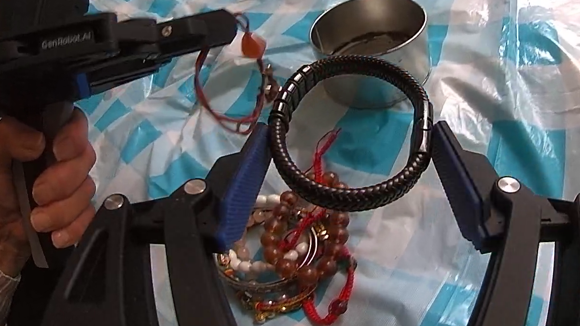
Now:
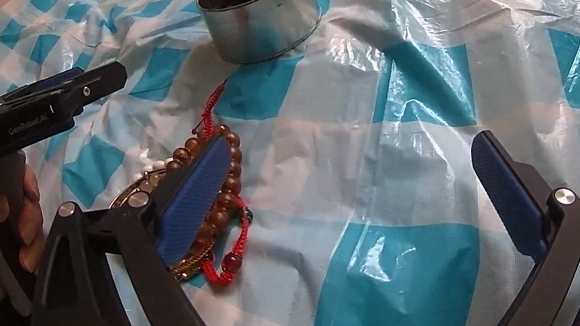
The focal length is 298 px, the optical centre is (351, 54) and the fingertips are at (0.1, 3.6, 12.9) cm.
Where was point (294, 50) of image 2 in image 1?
[405, 102]
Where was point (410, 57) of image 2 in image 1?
[518, 136]
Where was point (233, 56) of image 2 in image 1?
[342, 97]
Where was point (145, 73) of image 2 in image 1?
[243, 94]
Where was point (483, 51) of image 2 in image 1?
[579, 141]
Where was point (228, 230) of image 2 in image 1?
[333, 276]
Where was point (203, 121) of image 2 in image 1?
[313, 167]
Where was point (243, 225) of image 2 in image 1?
[350, 275]
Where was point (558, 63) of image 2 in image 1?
out of view
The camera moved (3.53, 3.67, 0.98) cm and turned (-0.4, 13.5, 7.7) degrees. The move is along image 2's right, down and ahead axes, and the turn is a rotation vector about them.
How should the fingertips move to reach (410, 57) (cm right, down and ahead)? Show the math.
Match in image 1: (518, 136)
Lens distortion: too large to triangulate
Depth ≈ 17.5 cm
Right of the camera = (x - centre x) · depth / focal length = (410 - 351) · 17.5 / 298 = 3.5 cm
Down from the camera = (y - centre y) · depth / focal length = (57 - 54) · 17.5 / 298 = 0.2 cm
Offset = (right, down, depth) - fingertips = (3.5, 0.2, 17.5) - (0.1, 3.6, 12.9) = (3.4, -3.4, 4.6) cm
Would the fingertips close on that exact spot? no
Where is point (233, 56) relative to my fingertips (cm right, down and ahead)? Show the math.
Match in image 1: (342, 97)
Lens distortion: small
With the camera's turn undone = (342, 97) rotated by (0.4, -13.5, -7.7) degrees = (276, 102)
Disparity in y = 102 - 56 = 46 px
Pixels from centre = 102 - 54 = 48 px
Depth = (focal length · move down - pixels from centre · move ahead) / disparity = (298 · 3.67 - 48 · 0.98) / 46 = (1093.66 - 47.04) / 46 = 1046.62 / 46 = 22.8 cm
Right of the camera ≈ -9.5 cm
Down from the camera ≈ 0.1 cm
Offset = (right, down, depth) - fingertips = (-9.5, 0.1, 22.8) - (0.1, 3.6, 12.9) = (-9.6, -3.5, 9.9) cm
Would the fingertips close on that exact spot? no
